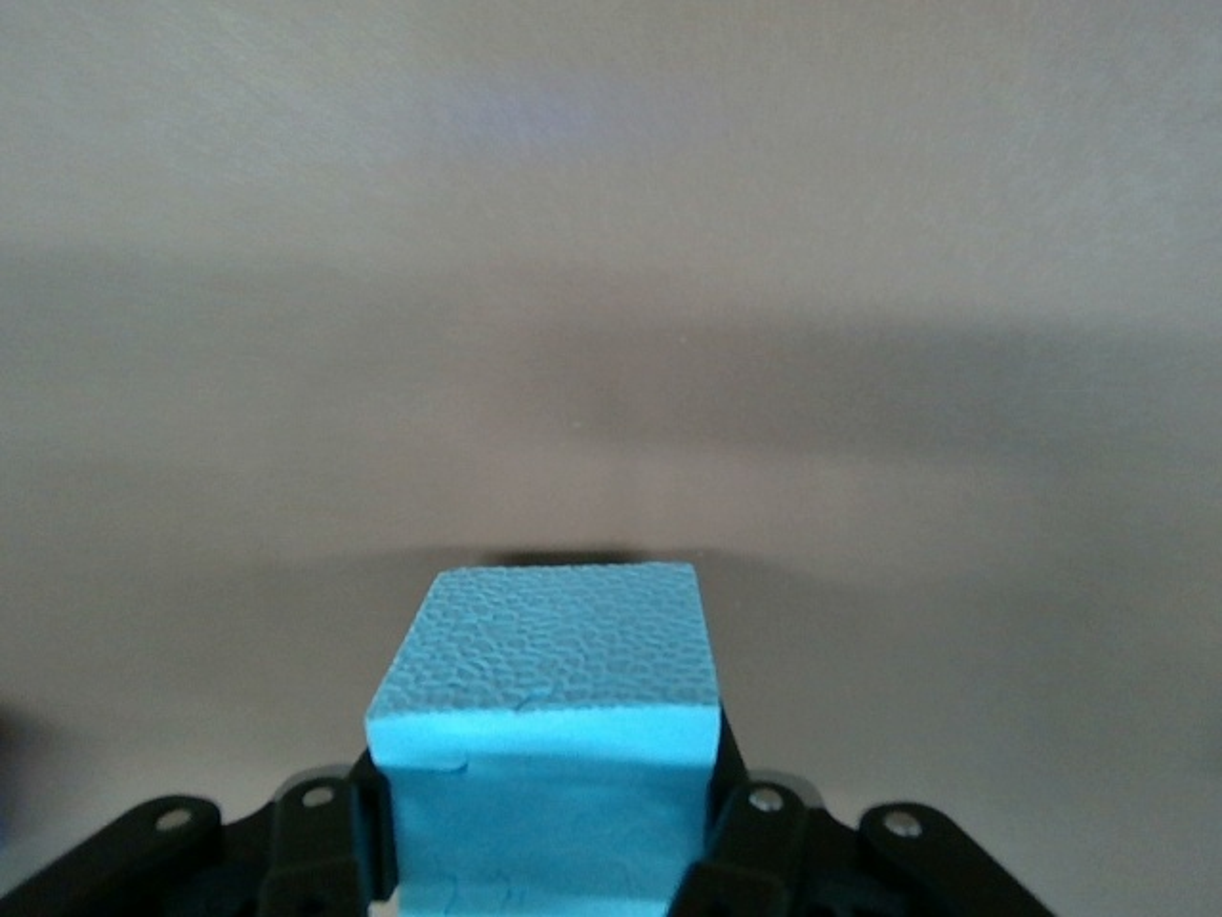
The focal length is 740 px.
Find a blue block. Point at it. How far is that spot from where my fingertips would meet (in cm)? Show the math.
Where the fingertips would meet: pixel (567, 730), depth ≈ 16.4 cm
Blue block: pixel (545, 715), depth ≈ 11.7 cm
Forward = object depth - fingertip depth = 11.7 - 16.4 = -4.7 cm
Right of the fingertips ≈ 0.0 cm
Down from the fingertips ≈ -1.9 cm
Total distance = √(forward² + right² + down²) = √((-4.7)² + 0.0² + (-1.9)²) = 5.1 cm
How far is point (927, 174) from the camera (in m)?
0.161
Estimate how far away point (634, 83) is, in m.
0.155
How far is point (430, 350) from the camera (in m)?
0.173
